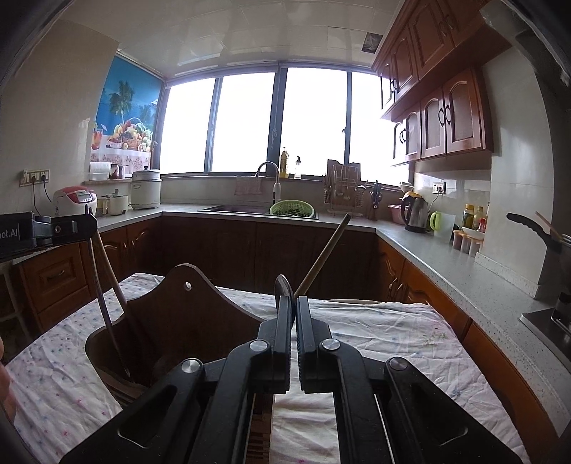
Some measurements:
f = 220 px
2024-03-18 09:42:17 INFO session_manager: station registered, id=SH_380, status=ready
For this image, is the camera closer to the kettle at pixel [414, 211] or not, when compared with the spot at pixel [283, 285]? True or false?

false

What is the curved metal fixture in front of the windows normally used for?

Running water

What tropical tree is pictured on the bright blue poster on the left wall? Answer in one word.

Palm

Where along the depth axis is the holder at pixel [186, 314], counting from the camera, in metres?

roughly 0.150 m

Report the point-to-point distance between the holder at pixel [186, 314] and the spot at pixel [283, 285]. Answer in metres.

roughly 0.083 m

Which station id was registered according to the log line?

The registered station id is SH_380.

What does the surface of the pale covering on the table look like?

It is whitish with uneven, darker streaks running across it.

